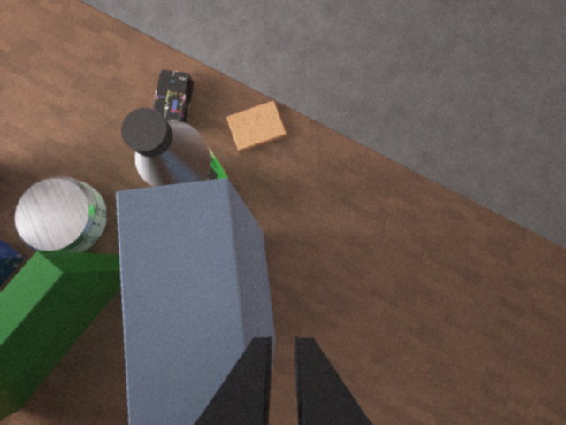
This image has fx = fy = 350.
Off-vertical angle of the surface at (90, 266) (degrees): 0 deg
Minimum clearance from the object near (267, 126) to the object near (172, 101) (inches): 1.9 inches
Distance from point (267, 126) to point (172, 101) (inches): 4.4 inches
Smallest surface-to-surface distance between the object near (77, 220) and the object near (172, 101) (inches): 3.9 inches
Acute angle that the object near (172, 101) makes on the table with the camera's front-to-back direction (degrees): 10 deg
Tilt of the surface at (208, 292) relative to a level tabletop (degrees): 0 deg
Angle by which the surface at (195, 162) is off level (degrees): 66 deg
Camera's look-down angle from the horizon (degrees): 82 deg
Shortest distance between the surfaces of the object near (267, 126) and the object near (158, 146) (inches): 1.1 inches
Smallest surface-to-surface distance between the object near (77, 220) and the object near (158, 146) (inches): 3.4 inches
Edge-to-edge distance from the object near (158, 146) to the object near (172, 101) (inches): 1.7 inches
